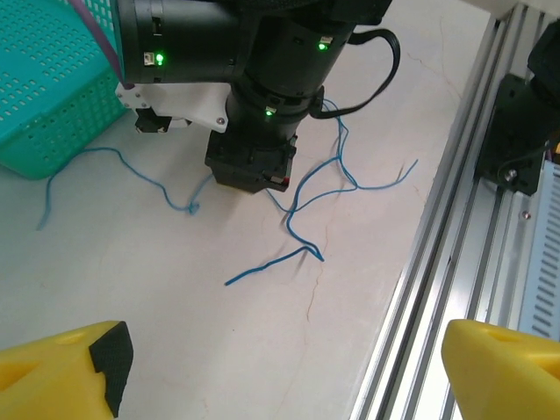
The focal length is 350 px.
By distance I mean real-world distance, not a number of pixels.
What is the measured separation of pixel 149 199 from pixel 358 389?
0.256 m

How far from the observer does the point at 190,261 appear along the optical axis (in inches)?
12.43

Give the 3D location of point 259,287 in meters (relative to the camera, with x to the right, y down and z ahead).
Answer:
(-0.019, 0.070, 0.313)

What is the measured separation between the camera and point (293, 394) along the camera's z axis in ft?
0.907

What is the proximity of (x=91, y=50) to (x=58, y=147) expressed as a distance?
0.560 ft

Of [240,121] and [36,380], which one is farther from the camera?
[240,121]

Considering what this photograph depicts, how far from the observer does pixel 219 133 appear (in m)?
0.249

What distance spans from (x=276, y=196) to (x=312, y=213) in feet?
0.131

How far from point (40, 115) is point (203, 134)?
16.0 cm

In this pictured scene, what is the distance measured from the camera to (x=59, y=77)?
1.278ft

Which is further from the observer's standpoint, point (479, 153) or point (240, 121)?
point (479, 153)

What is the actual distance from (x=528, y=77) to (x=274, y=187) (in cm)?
47.3

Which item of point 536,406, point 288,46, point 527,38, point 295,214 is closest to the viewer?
point 536,406

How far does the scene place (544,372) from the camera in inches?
2.53

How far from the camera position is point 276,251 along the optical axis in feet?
1.085

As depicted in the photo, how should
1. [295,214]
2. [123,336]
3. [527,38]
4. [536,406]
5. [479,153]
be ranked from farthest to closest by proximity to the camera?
1. [527,38]
2. [479,153]
3. [295,214]
4. [123,336]
5. [536,406]

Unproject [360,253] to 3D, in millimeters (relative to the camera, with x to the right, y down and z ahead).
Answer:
(79, 43, 340)

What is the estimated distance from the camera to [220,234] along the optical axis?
332mm

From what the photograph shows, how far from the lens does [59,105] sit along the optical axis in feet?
0.840

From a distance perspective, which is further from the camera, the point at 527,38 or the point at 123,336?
the point at 527,38

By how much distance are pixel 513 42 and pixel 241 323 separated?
59.4cm

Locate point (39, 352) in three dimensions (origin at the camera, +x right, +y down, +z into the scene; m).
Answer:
(-0.052, 0.031, 0.074)

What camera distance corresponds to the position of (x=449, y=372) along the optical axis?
0.301ft
